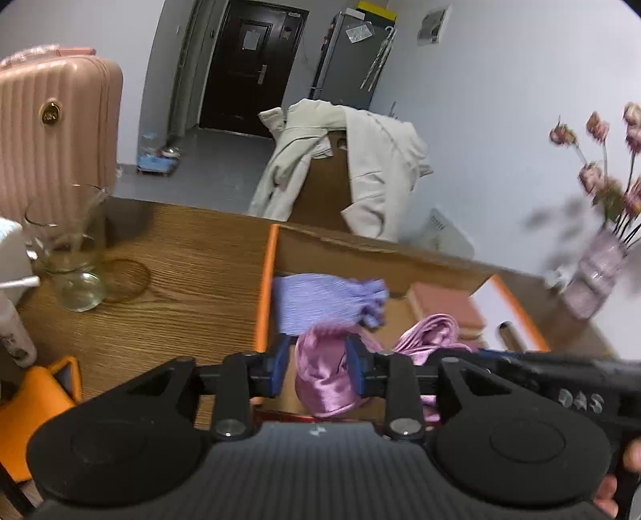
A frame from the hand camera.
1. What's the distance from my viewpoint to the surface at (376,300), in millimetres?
Looks like 324 mm.
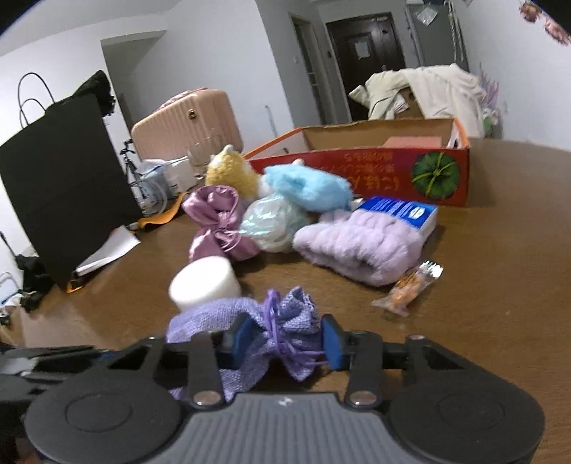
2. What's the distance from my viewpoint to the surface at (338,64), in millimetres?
Looks like 3685 mm.
